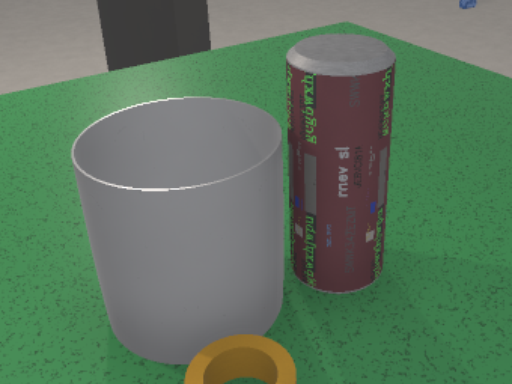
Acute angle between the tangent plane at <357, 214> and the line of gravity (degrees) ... 0 deg
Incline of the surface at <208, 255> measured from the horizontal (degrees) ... 90 deg
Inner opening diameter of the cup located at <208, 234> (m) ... 0.095 metres
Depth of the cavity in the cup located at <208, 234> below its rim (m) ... 0.097 metres
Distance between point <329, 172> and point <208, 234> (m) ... 0.069 metres
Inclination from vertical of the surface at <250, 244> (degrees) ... 1 deg
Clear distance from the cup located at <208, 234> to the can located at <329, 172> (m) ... 0.006 metres
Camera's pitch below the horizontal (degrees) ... 32 deg
